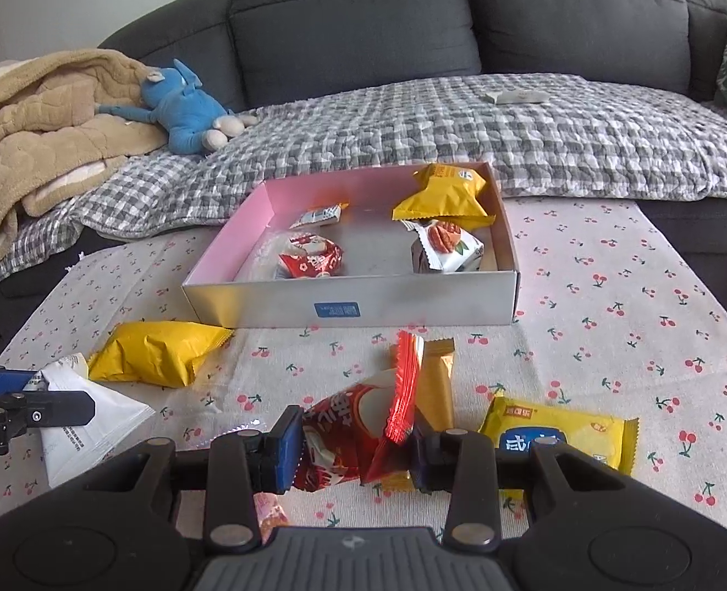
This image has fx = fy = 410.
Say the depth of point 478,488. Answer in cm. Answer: 7
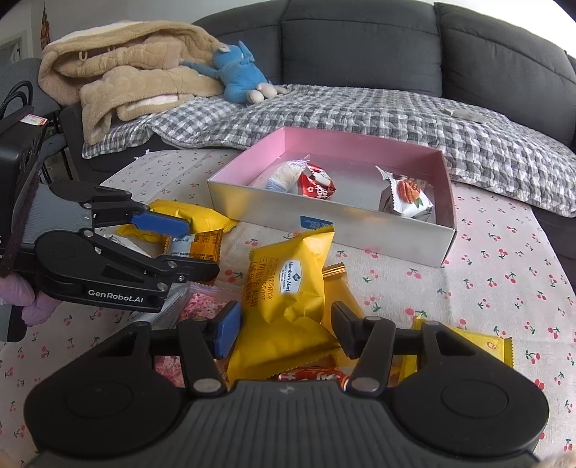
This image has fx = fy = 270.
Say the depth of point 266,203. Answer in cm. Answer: 26
